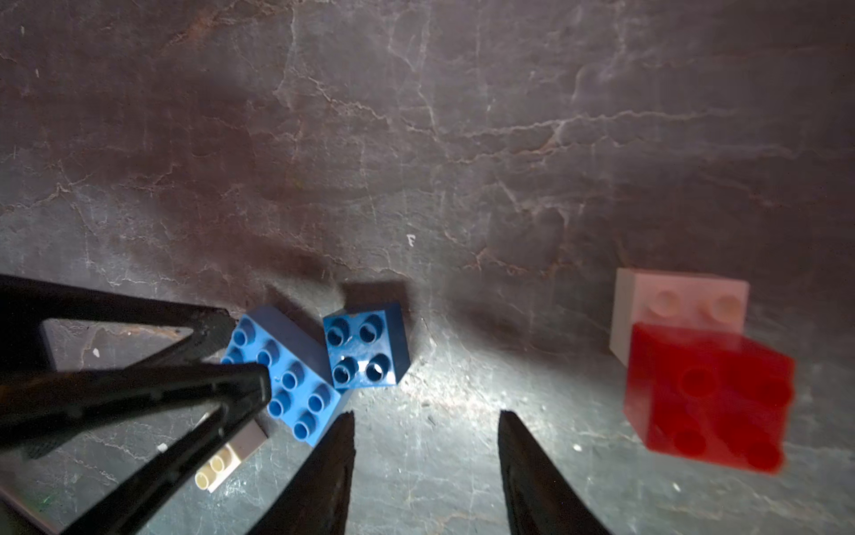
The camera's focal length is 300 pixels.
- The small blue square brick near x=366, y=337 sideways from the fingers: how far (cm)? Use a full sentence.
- The lateral move that lines the hand up with the small blue square brick near x=366, y=337 is 2.5 cm to the left.
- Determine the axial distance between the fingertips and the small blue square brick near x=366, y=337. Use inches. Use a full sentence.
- The approach depth from the fingertips to the small blue square brick near x=366, y=337 is about 1.6 in.
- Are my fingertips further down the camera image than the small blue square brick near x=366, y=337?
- Yes.
